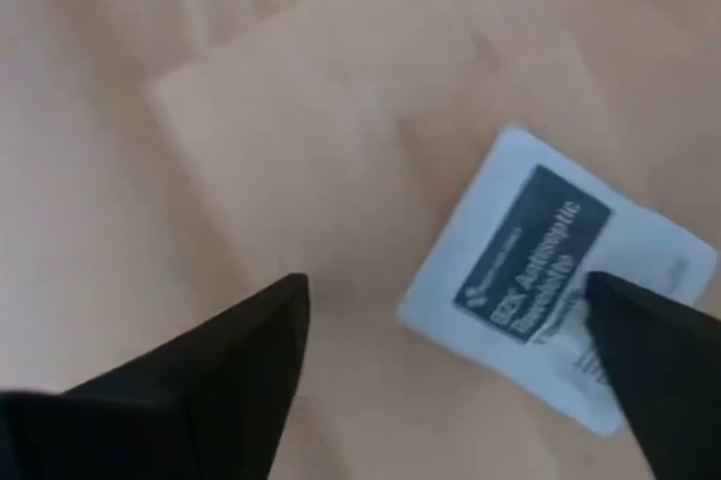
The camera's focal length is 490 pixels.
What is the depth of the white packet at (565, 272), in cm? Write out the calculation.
Physical size ≈ 4.9 cm
Endpoints: (504, 374), (614, 191)
Apparent size = √((614 - 504)² + (374 - 191)²) = 214 px
Depth = focal length · physical size / apparent size = 490 · 4.9 / 214 = 11.2 cm
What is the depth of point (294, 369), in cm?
9.4
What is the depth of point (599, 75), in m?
0.109
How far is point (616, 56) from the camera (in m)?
0.109
